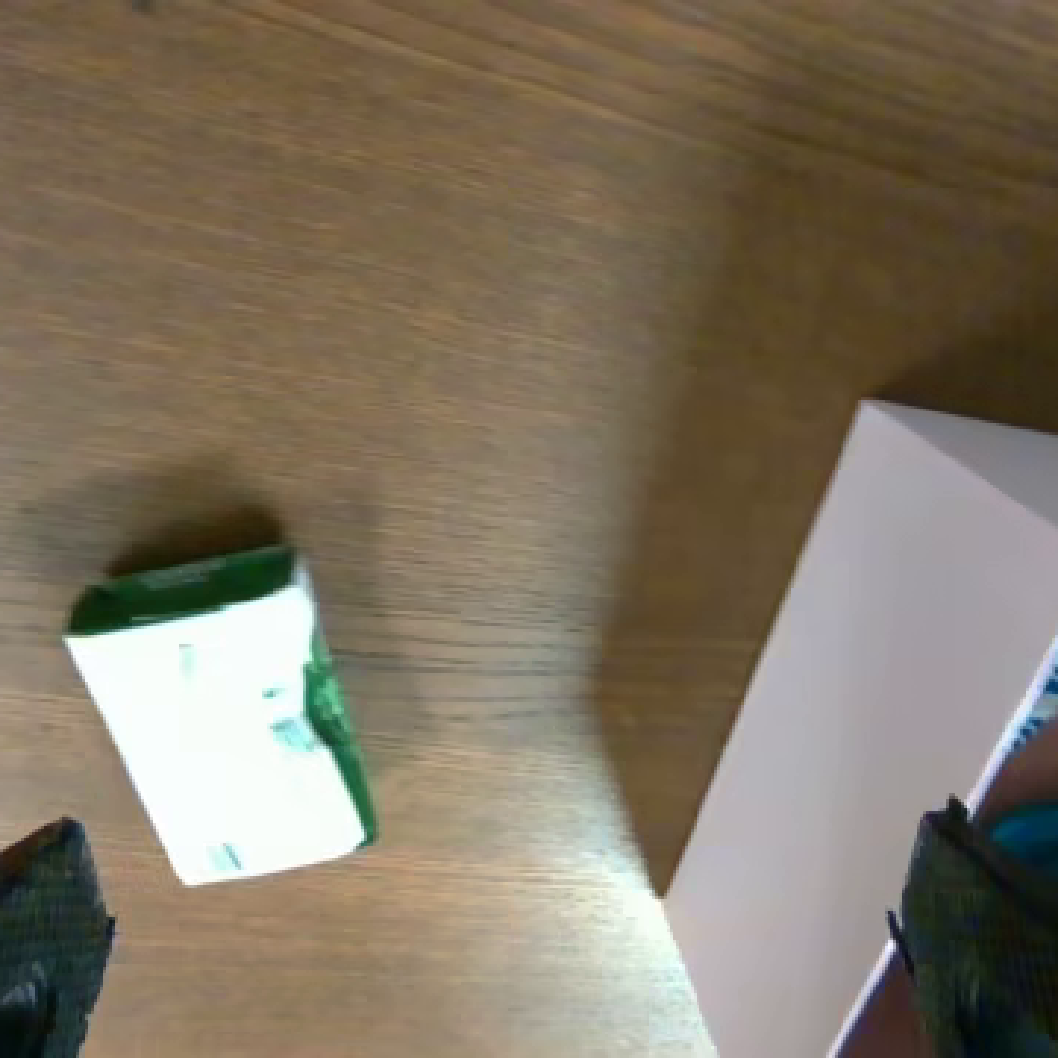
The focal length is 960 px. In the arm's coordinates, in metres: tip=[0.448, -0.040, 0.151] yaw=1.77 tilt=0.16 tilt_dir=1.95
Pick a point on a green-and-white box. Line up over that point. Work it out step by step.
Green-and-white box: at (192, 636)
Where the gripper would land: (404, 399)
Error right in the image ≈ -0.053 m
Error up in the image ≈ -0.047 m
Image right, in the arm's axes = (cos(yaw), sin(yaw)) = (cos(1.77), sin(1.77)) = (-0.198, 0.980)
Image up, in the arm's axes = (-sin(yaw), cos(yaw)) = (-0.980, -0.198)
Move = error right × image right + error up × image up = -0.053 × (-0.198, 0.980) + (-0.047) × (-0.980, -0.198) = (0.057, -0.043) m
Goal = tip + move = (0.448, -0.040) + (0.057, -0.043) = (0.505, -0.083) m
Distance to move = √(0.057² + (-0.043)²) = 0.071 m
Lined up before moving (within 0.02 m)? 0.071 ≥ 0.02, so no
